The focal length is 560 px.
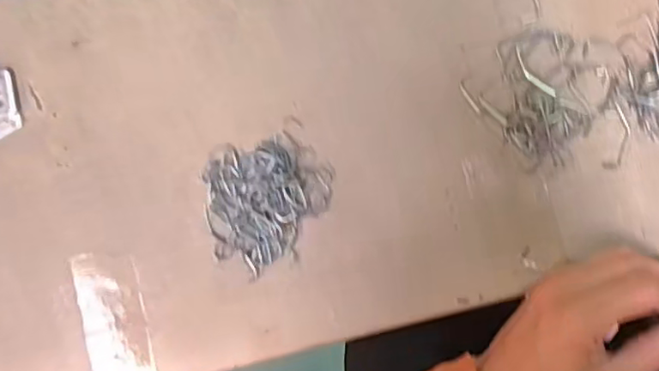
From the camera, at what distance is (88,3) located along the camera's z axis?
0.40 metres

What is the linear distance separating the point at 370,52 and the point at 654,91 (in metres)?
0.17

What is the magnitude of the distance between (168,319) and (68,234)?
92 millimetres

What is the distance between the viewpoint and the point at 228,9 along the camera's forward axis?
0.37 meters

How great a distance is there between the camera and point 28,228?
16.59 inches

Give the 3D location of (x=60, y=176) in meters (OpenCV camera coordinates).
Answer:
(-0.177, -0.007, 0.409)

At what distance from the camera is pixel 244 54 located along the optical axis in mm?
370

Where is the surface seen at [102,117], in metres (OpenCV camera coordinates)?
(-0.150, -0.047, 0.403)

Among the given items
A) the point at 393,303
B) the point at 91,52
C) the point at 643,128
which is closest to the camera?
the point at 643,128

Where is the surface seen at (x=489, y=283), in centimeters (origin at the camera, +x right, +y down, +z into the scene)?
(9.8, 6.0, 33.8)

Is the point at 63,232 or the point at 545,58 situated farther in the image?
the point at 63,232

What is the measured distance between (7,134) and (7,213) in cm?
5.4

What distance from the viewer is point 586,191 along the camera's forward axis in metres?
0.32

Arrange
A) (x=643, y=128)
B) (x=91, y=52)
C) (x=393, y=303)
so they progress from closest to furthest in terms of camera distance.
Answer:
(x=643, y=128) → (x=393, y=303) → (x=91, y=52)

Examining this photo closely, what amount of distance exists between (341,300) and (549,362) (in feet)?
0.44

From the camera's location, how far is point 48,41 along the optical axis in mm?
411

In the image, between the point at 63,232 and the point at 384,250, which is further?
the point at 63,232

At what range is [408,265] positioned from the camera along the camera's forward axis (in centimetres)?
35.1

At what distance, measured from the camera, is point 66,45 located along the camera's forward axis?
0.41m

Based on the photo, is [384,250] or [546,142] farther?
[384,250]

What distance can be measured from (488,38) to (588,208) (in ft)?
0.39

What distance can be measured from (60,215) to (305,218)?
0.17m

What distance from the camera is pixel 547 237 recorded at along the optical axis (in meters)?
0.33
